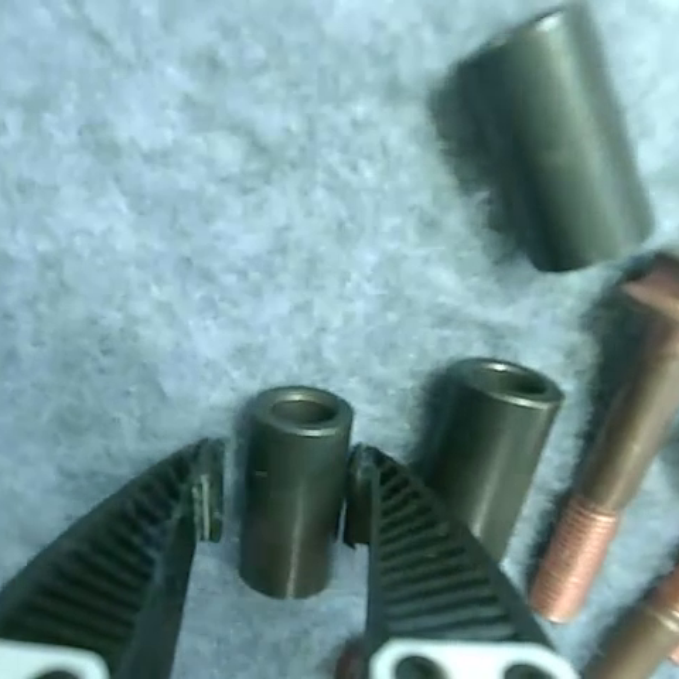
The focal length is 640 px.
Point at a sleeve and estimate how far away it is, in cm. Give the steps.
Pixel: (294, 511)
Edge pixels: (276, 596), (299, 387)
Size in the image = sqrt((299 - 276)^2 + (596 - 387)^2) = 210 px
Actual size ≈ 3.8 cm
Depth = focal length * actual size / size in the image = 640 * 3.8 / 210 = 11.6 cm
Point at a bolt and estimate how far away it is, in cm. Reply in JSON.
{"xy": [628, 410], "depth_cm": 10.5}
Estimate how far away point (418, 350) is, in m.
0.110
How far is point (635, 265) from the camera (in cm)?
10.4
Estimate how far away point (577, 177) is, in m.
0.084
